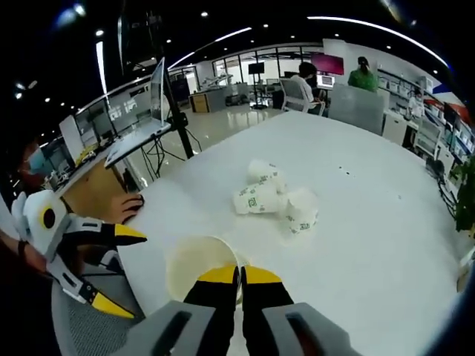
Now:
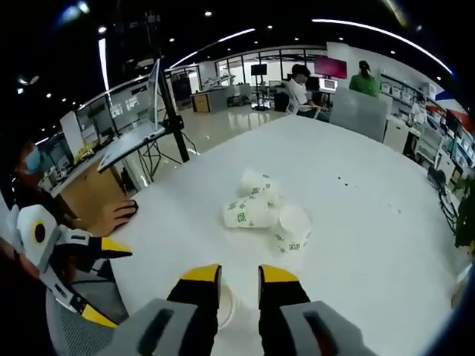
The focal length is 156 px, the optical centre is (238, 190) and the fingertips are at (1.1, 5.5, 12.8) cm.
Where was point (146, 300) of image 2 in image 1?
[160, 295]
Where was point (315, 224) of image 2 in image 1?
[321, 208]
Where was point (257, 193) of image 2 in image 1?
[266, 181]
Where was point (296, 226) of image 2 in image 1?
[307, 206]
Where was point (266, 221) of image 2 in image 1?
[275, 205]
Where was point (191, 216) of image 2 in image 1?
[201, 205]
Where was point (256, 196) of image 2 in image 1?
[265, 182]
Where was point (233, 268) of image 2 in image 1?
[247, 251]
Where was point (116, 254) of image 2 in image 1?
[130, 241]
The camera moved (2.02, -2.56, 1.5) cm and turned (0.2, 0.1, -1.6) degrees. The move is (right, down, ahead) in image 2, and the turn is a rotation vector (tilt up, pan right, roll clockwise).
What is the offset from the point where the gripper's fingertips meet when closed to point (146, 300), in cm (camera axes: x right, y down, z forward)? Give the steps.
Same point in image 1: (160, 295)
Lens distortion: too large to triangulate
Depth by eye ≈ 19.8 cm
Right of the camera ≈ -17.1 cm
Down from the camera ≈ 20.4 cm
From the fingertips = (right, down, depth) - fingertips = (-17.1, 20.4, 19.8) - (1.1, 5.5, 12.8) = (-18.2, 14.9, 7.0) cm
Is that point where the fingertips would close? no
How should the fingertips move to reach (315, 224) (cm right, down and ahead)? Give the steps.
Same point in image 1: (321, 208)
Lens distortion: too large to triangulate
Depth by eye ≈ 29.7 cm
Right of the camera ≈ 16.4 cm
Down from the camera ≈ 7.2 cm
From the fingertips = (right, down, depth) - fingertips = (16.4, 7.2, 29.7) - (1.1, 5.5, 12.8) = (15.3, 1.7, 16.9) cm
Is that point where the fingertips would close? no
